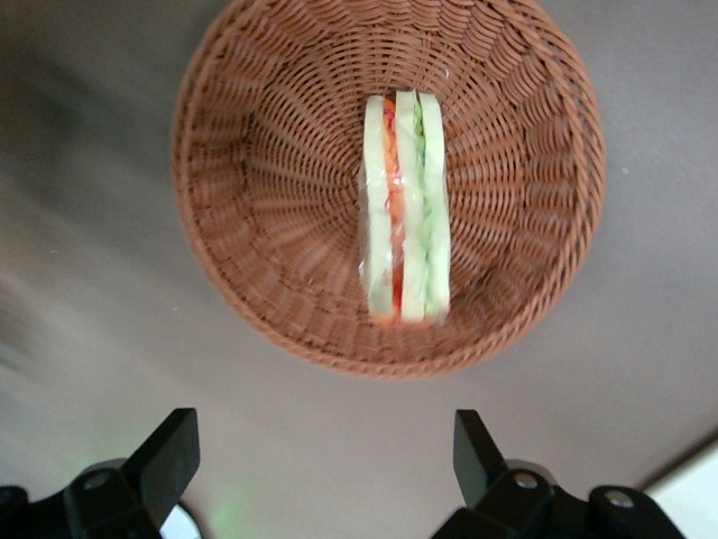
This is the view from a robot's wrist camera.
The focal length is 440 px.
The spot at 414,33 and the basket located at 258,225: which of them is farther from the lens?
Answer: The basket located at 258,225.
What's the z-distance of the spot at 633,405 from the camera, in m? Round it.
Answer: 0.38 m.
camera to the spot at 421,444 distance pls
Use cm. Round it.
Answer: 45 cm.
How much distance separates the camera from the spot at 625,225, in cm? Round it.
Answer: 32 cm.
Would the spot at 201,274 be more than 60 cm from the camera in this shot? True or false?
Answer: False.
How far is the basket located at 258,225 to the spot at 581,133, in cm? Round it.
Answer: 25 cm.
